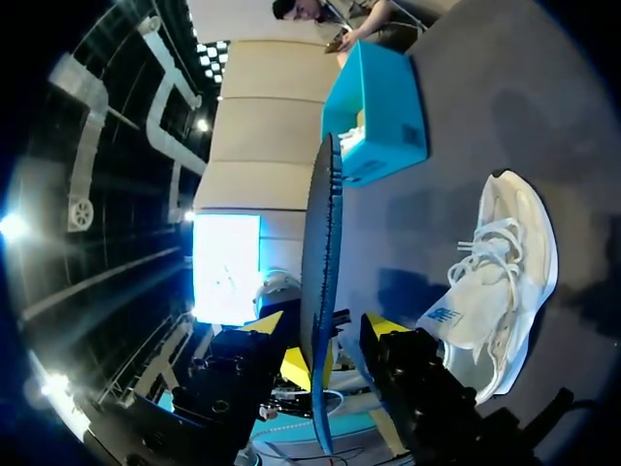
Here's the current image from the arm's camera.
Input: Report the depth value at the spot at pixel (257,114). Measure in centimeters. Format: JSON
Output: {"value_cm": 195.4}
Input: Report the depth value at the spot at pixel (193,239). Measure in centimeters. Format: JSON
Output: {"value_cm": 160.5}
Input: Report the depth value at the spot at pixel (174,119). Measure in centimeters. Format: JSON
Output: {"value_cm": 367.9}
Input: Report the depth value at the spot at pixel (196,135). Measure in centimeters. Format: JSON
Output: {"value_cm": 442.2}
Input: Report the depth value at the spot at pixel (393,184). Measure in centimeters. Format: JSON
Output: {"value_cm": 47.6}
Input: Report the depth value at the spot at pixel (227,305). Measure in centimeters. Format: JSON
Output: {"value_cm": 171.6}
